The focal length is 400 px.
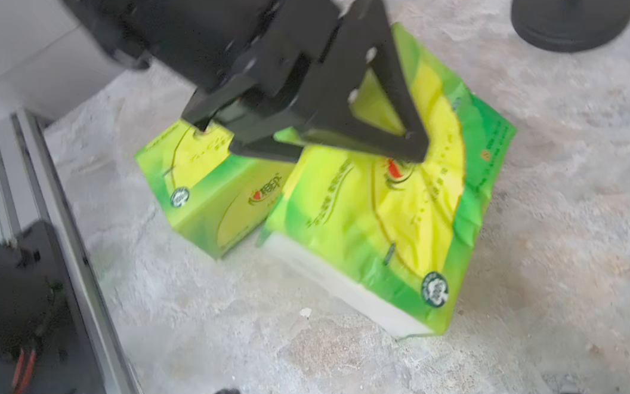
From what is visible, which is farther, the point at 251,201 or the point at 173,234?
the point at 173,234

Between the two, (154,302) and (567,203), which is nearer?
(567,203)

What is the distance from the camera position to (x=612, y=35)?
1.052ft

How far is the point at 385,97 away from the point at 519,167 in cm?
17.2

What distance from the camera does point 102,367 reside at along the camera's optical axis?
372mm

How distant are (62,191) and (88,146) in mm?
56

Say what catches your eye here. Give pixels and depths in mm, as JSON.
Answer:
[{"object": "green pack", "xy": [399, 228], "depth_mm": 196}]

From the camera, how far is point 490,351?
25.4 cm

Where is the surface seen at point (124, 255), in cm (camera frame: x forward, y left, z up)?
(42.9, 17.3, -5.0)

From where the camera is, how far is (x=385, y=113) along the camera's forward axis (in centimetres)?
20.0

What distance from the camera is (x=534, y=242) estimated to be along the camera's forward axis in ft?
0.894

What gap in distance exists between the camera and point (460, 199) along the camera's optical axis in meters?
0.207

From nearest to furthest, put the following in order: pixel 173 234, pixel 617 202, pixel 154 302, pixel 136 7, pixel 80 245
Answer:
pixel 136 7 → pixel 617 202 → pixel 154 302 → pixel 173 234 → pixel 80 245

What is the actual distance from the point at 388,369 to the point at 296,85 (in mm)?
199

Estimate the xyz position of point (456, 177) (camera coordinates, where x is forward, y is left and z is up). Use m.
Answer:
(0.209, -0.078, 0.010)

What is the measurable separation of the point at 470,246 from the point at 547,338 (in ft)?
0.330

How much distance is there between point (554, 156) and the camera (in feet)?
0.973

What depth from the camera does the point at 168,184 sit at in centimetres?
35.3
